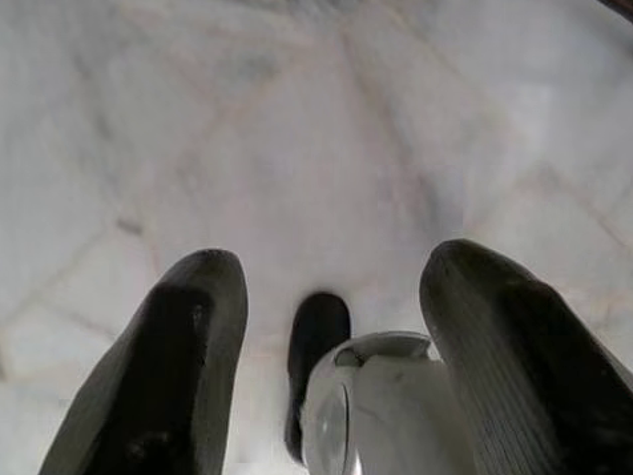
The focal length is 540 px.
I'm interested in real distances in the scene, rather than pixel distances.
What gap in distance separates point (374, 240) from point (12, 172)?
1.467 ft

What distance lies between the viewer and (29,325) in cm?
62.5

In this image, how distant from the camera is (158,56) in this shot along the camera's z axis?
0.66 meters

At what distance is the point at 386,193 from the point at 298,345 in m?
0.21

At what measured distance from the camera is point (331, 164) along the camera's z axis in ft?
2.17

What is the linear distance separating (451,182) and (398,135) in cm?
8.8

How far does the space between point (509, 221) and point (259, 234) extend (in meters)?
0.31

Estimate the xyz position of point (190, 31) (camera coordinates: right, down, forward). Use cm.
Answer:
(-15.7, -25.8, 66.5)

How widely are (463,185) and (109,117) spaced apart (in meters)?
0.44

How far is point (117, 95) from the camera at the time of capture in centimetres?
65.4

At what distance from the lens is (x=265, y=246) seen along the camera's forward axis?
2.121ft

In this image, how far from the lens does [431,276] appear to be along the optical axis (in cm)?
10.2

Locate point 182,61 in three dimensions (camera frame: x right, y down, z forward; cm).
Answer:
(-16.6, -21.8, 66.1)

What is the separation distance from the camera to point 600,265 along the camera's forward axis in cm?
67.0

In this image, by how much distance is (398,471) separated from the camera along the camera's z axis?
0.21 m

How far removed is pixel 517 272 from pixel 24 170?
0.68m

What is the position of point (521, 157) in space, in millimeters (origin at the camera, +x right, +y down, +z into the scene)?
(255, -99, 677)

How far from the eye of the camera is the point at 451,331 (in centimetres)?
9.0
